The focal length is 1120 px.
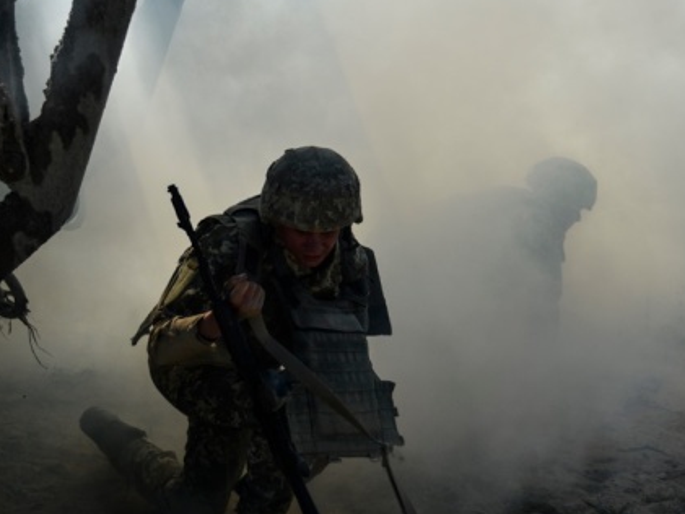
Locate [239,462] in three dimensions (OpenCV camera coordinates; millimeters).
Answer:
(-400, 803, 4364)

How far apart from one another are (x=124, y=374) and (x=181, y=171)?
3288 millimetres

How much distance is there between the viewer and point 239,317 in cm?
352

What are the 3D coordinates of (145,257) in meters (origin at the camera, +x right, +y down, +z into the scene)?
(-1.44, 0.01, 8.13)

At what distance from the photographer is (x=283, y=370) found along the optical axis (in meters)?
3.86

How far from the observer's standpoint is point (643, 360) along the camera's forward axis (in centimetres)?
695

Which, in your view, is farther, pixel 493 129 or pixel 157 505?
pixel 493 129

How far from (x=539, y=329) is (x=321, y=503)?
2.43 meters

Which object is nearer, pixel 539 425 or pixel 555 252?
pixel 539 425

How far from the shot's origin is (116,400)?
5.89m

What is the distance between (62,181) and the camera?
416cm

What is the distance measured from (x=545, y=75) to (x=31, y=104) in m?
5.19

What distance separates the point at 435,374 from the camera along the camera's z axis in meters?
6.30

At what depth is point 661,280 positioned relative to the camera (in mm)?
8811

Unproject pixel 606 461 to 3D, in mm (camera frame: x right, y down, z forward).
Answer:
(1244, 965, 5362)

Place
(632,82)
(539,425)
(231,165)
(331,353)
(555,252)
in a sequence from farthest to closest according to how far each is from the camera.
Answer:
(632,82), (231,165), (555,252), (539,425), (331,353)

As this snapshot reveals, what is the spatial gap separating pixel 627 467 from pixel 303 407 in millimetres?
1957

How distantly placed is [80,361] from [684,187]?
617cm

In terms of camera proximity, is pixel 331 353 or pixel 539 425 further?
pixel 539 425

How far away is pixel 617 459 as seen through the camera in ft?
17.7

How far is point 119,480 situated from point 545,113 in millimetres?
6458

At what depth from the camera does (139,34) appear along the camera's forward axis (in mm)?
9460

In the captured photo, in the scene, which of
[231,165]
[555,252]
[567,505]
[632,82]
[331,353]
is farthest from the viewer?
[632,82]
